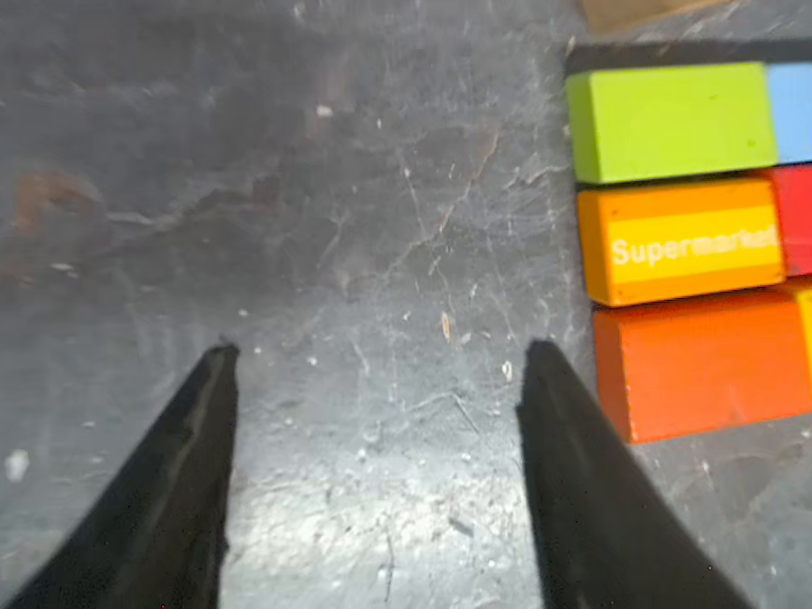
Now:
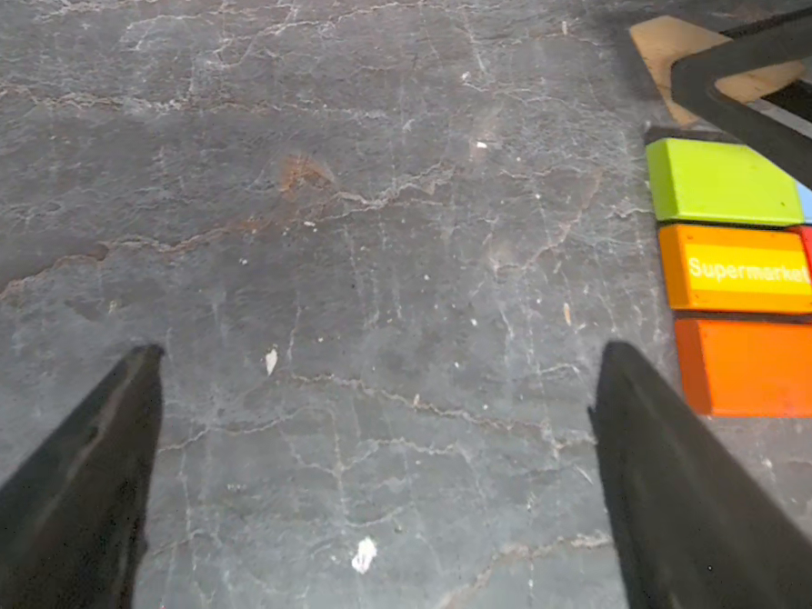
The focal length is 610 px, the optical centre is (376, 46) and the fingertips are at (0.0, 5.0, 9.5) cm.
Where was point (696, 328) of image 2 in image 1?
[616, 332]
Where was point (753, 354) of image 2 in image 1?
[691, 354]
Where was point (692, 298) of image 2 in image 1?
[614, 294]
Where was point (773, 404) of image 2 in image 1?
[713, 413]
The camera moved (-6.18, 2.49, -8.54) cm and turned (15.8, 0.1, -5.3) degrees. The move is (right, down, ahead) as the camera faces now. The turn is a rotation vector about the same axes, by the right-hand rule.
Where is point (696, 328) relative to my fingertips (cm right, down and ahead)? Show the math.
Match in image 1: (616, 332)
Lens distortion: small
With the camera's turn undone = (616, 332) rotated by (-15.8, -0.1, 5.3) degrees = (622, 602)
Shift in y = 602 - 328 = 274 px
Pixels from centre = 602 - 46 = 556 px
Depth = (focal length * move down - pixels from centre * move ahead) / shift = (610 * 2.49 - 556 * (-8.54)) / 274 = (1518.9 - (-4748.24)) / 274 = 6267.14 / 274 = 22.9 cm
Right of the camera ≈ 12.0 cm
Down from the camera ≈ 9.9 cm
From the fingertips = (right, down, depth) - fingertips = (12.0, 9.9, 22.9) - (0.0, 5.0, 9.5) = (12.0, 4.9, 13.4) cm
Between the fingers? no
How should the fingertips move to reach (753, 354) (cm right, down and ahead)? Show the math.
Match in image 1: (691, 354)
Lens distortion: small
With the camera's turn undone = (691, 354) rotated by (-15.8, -0.1, 5.3) degrees = (714, 644)
Shift in y = 644 - 354 = 290 px
Pixels from centre = 644 - 46 = 598 px
Depth = (focal length * move down - pixels from centre * move ahead) / shift = (610 * 2.49 - 598 * (-8.54)) / 290 = (1518.9 - (-5106.92)) / 290 = 6625.82 / 290 = 22.8 cm
Right of the camera ≈ 14.1 cm
Down from the camera ≈ 10.9 cm
From the fingertips = (right, down, depth) - fingertips = (14.1, 10.9, 22.8) - (0.0, 5.0, 9.5) = (14.1, 5.9, 13.3) cm
Between the fingers? no
